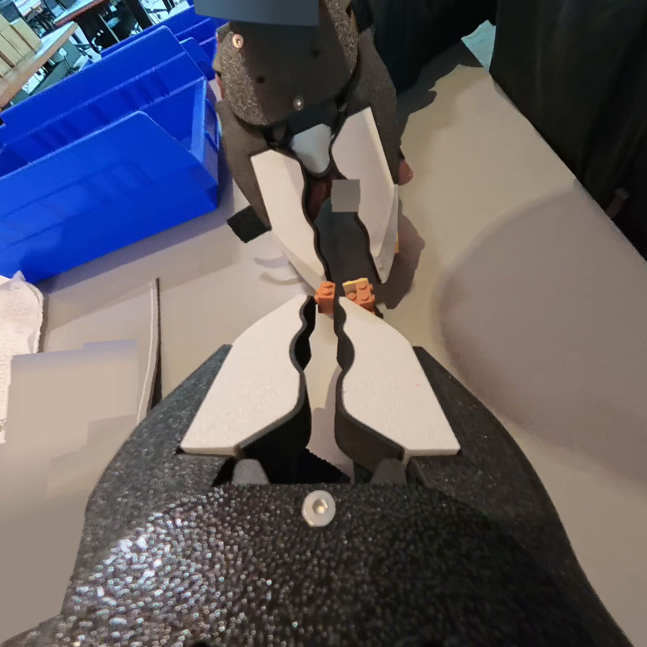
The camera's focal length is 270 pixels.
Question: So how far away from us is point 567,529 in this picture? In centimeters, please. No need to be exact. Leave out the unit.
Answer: 12

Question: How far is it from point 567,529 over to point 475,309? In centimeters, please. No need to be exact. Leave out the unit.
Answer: 11

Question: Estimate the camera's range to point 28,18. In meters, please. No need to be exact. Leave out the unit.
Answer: 3.34

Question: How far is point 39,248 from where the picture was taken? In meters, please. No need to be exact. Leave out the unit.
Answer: 0.29

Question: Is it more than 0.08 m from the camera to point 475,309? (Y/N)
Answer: Y

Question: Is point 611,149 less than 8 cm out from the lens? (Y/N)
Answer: N

